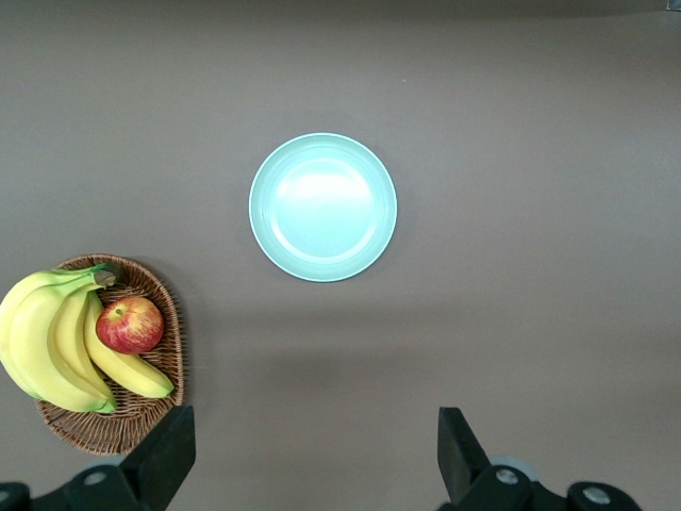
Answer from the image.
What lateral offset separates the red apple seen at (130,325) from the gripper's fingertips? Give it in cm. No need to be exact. The lateral move that lines the hand up with the red apple seen at (130,325) is 26 cm left.
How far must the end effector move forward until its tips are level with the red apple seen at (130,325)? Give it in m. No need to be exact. Ignoring sideways offset, the red apple seen at (130,325) is ahead of the fingertips along the gripper's axis by 0.35 m.
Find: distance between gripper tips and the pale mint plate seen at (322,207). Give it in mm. The gap between the jaw tips and the pale mint plate seen at (322,207) is about 429 mm.
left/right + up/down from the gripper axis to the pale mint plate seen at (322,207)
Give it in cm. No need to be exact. The alignment correction needed for the pale mint plate seen at (322,207) in the end effector's frame is 2 cm left and 10 cm up.
